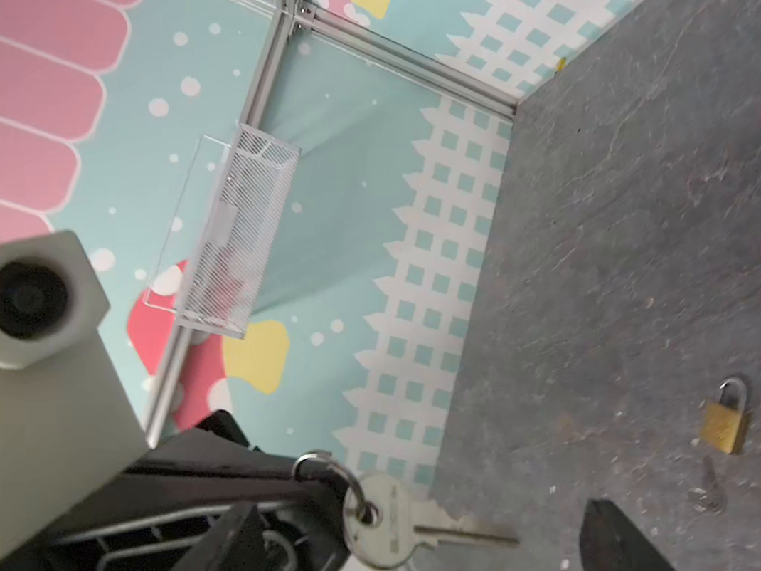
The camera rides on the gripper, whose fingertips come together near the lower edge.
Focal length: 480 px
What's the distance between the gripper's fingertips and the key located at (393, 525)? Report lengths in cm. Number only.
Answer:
0.8
